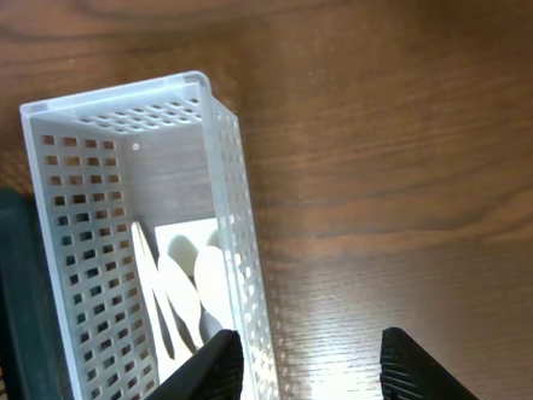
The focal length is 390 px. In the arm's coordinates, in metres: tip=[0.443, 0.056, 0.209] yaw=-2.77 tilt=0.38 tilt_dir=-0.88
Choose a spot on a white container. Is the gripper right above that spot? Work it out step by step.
White container: at (134, 144)
Where the gripper would land: (341, 241)
Error right in the image ≈ -0.170 m
Error up in the image ≈ 0.078 m
Image right, in the arm's axes = (cos(yaw), sin(yaw)) = (cos(-2.77), sin(-2.77)) = (-0.932, -0.363)
Image up, in the arm's axes = (-sin(yaw), cos(yaw)) = (0.363, -0.932)
Move = error right × image right + error up × image up = -0.170 × (-0.932, -0.363) + 0.078 × (0.363, -0.932) = (0.187, -0.011) m
Goal = tip + move = (0.443, 0.056) + (0.187, -0.011) = (0.630, 0.045) m
Distance to move = √(0.187² + (-0.011)²) = 0.187 m
Lined up (within 0.02 m)? 0.187 ≥ 0.02, so no
